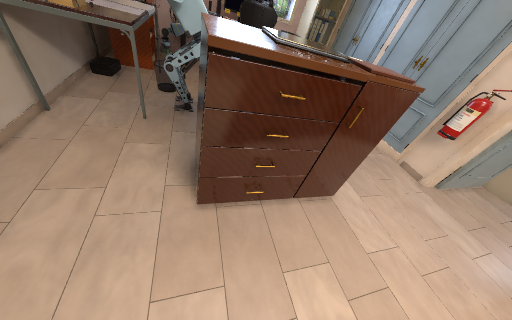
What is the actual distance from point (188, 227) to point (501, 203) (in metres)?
3.632

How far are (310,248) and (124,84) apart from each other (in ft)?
8.214

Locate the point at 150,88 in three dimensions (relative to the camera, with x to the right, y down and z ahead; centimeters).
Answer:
(-125.0, -84.7, 215.7)

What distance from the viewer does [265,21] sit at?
2159 mm

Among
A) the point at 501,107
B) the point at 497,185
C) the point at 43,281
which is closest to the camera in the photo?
the point at 43,281

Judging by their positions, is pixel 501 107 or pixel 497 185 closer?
pixel 501 107

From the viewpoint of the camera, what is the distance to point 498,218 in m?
1.978

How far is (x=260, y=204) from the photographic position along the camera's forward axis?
1312 millimetres

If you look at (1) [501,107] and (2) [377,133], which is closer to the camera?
(2) [377,133]

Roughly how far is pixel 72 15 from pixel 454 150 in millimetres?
3336

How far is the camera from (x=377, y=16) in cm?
259.5

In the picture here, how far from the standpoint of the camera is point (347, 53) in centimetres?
308.7

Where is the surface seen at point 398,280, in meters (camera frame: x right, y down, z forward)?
(0.899, 0.760, 1.147)

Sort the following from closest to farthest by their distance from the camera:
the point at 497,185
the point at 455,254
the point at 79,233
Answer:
the point at 79,233 → the point at 455,254 → the point at 497,185

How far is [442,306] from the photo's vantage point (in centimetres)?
109.5

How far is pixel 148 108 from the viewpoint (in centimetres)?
184.4

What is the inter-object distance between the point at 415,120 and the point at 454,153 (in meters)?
0.515

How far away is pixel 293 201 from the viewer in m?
1.413

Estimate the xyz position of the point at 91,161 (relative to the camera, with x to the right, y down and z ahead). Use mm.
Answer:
(-1105, 10, 1222)

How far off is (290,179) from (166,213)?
2.632 feet

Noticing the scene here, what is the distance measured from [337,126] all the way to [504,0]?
2.102 metres

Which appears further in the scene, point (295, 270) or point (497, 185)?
point (497, 185)

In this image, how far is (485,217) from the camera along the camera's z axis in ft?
6.327
